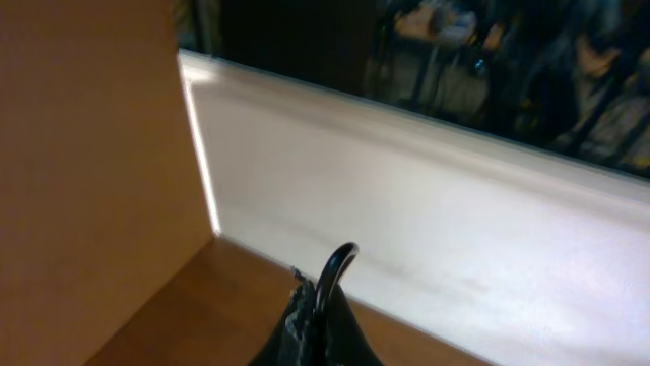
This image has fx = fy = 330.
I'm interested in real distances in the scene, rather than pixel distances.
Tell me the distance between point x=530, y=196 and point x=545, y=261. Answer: 0.104 m
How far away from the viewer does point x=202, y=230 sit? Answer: 0.707 m
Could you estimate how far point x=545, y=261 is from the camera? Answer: 0.424 m
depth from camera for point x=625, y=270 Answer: 0.387 m
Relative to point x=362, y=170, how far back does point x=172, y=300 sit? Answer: 0.173 m
